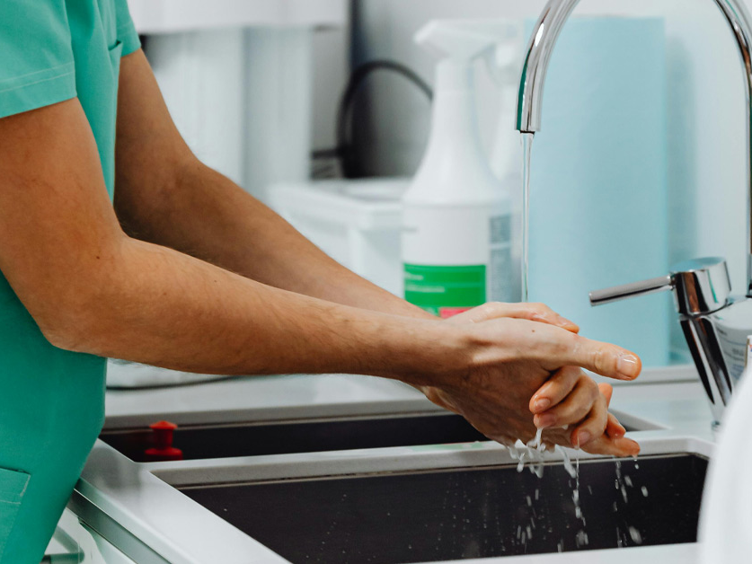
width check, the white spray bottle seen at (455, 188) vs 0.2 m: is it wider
No
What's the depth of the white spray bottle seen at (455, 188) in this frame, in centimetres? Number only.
148.4
